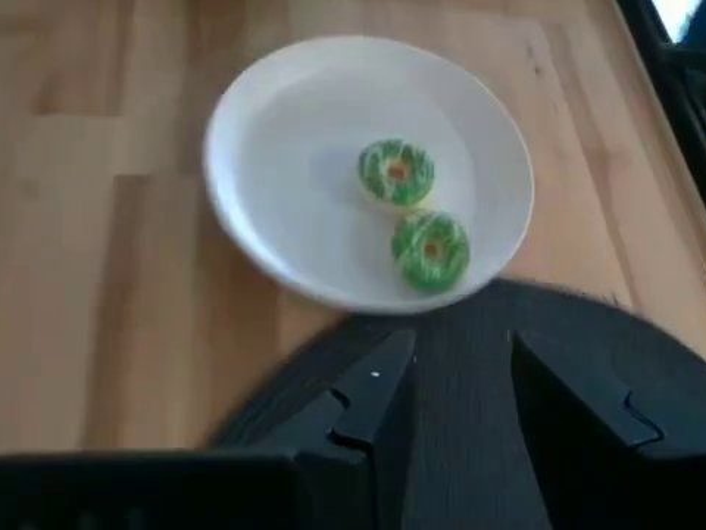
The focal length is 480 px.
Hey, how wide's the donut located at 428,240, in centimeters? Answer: 4.4 centimeters wide.
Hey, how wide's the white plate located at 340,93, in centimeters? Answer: 19.4 centimeters wide.
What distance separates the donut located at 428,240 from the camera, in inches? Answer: It's 10.8 inches away.
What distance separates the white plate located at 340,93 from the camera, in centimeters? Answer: Close to 31.9 centimeters.
